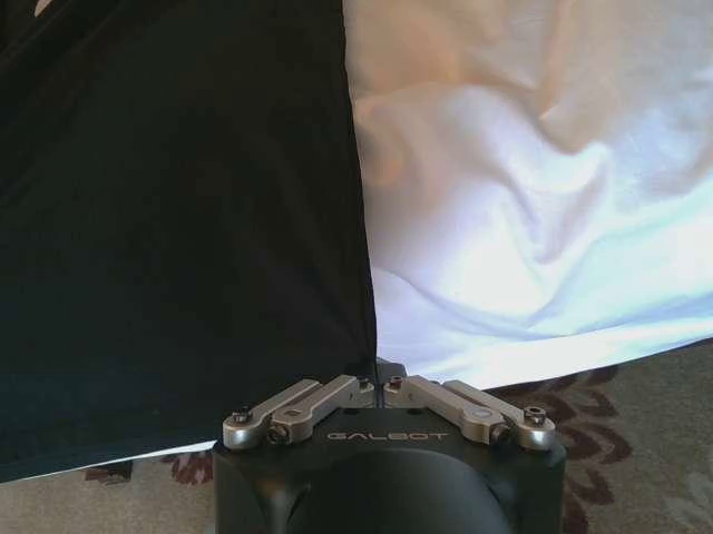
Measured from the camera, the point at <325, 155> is 29.2 centimetres away.
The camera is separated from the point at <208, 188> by 30.9 centimetres.
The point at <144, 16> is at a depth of 34.2 centimetres.
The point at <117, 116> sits 32.6 centimetres from the camera.
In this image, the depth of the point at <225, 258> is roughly 30.3 centimetres.
